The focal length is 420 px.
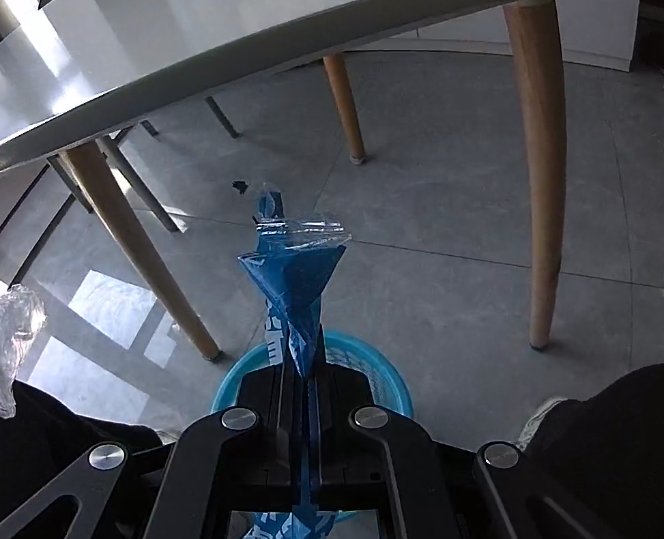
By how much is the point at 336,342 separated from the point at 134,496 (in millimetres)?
517

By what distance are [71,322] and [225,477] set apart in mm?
1229

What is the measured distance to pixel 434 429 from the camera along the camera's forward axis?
2.308ft

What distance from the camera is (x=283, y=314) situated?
110mm

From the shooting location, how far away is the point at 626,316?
2.303 feet

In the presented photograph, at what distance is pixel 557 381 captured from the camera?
26.95 inches

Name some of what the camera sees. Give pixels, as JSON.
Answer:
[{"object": "blue plastic mesh basket", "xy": [381, 369]}]

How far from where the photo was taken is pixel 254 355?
590mm

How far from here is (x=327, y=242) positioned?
4.61 inches

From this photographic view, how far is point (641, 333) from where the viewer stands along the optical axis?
0.673 m

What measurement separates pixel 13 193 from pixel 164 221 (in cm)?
116.9

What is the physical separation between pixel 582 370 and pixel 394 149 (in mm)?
746

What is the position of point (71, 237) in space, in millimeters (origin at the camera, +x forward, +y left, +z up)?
(1277, 912, 99)

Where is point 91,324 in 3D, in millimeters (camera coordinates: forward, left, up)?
(1025, 660, -165)

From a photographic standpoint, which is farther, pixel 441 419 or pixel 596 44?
pixel 596 44

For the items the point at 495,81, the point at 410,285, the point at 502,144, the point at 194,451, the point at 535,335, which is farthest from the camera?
the point at 495,81

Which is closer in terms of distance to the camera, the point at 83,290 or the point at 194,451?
the point at 194,451

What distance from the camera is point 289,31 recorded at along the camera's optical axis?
9.1 centimetres
